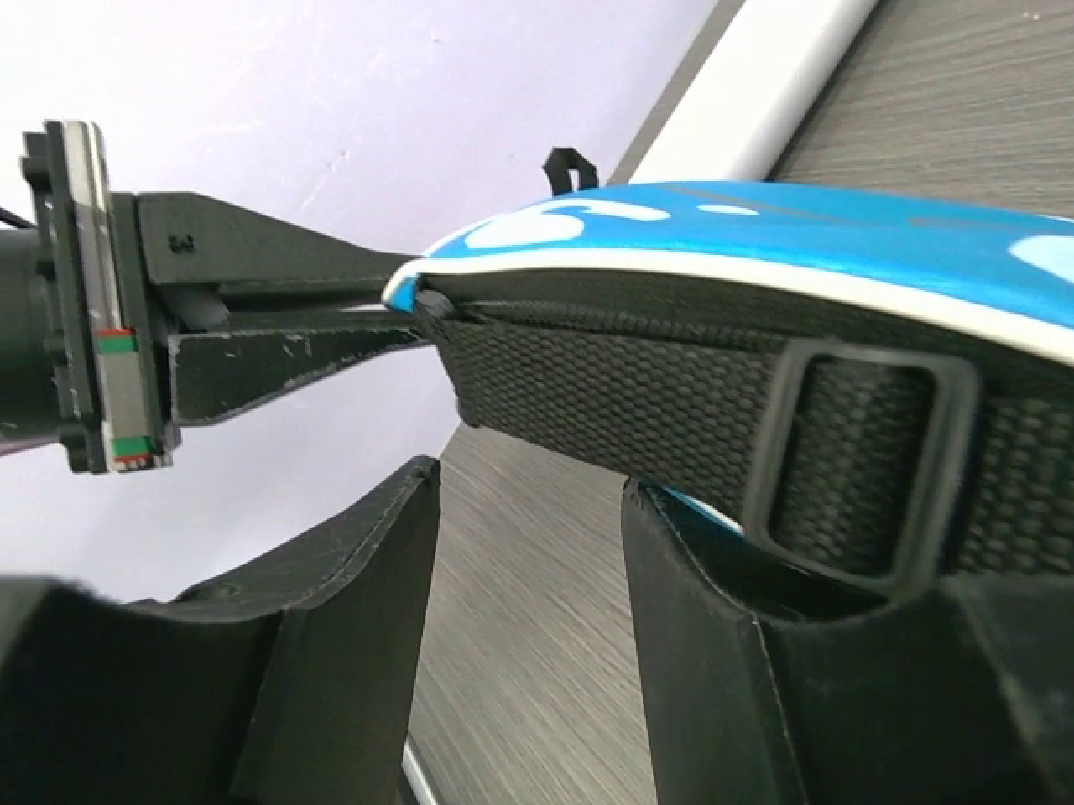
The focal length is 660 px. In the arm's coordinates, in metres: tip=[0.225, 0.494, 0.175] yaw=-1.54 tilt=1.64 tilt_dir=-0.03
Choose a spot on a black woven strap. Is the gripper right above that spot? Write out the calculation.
Black woven strap: at (662, 411)
Going straight down, the gripper lands at: (853, 677)
Offset right in the picture ≈ 0.052 m (measured parallel to the ground, though from here the point appears left of the landing spot)
Offset up in the picture ≈ -0.030 m (measured parallel to the ground, though from here the point appears above the landing spot)
Picture right, in the arm's axes = (cos(yaw), sin(yaw)) = (cos(-1.54), sin(-1.54)) = (0.031, -1.000)
Picture up, in the arm's axes = (-sin(yaw), cos(yaw)) = (1.000, 0.031)
Move = offset right × picture right + offset up × picture up = 0.052 × (0.031, -1.000) + (-0.030) × (1.000, 0.031) = (-0.028, -0.053) m
Target = tip + move = (0.225, 0.494) + (-0.028, -0.053) = (0.197, 0.441) m
Length of the move = √((-0.028)² + (-0.053)²) = 0.060 m
Lined up (within 0.02 m)? 0.060 ≥ 0.02, so no
